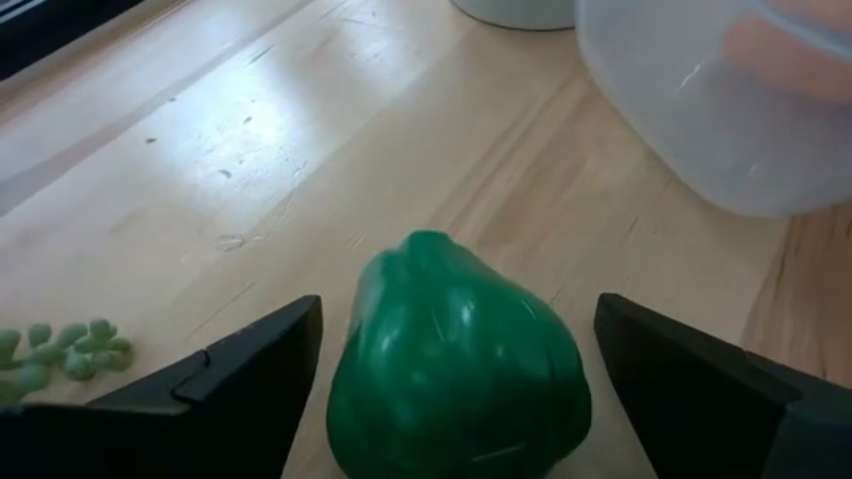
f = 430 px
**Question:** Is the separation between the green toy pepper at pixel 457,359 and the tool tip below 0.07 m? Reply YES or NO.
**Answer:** YES.

